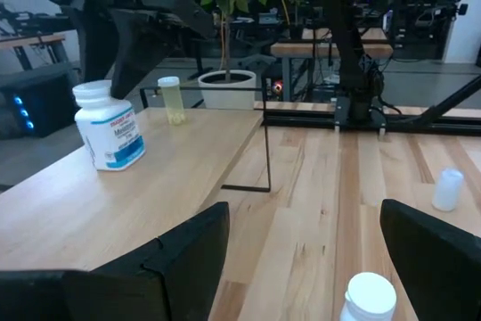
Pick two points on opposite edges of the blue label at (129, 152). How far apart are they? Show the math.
Real size: about 4.5 cm
Endpoints: (108, 167), (143, 143)
Size in pixels = sqrt((143 - 108)^2 + (167 - 143)^2) = 42 px
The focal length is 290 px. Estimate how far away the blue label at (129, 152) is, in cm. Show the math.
Depth = focal length * real size / size in pixels = 290 * 4.5 / 42 = 31.1 cm
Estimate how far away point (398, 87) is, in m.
3.73
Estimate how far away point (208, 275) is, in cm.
8.4
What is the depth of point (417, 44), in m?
1.99
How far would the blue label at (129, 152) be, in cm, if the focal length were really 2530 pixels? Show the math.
Depth = focal length * real size / size in pixels = 2530 * 4.5 / 42 = 271.1 cm
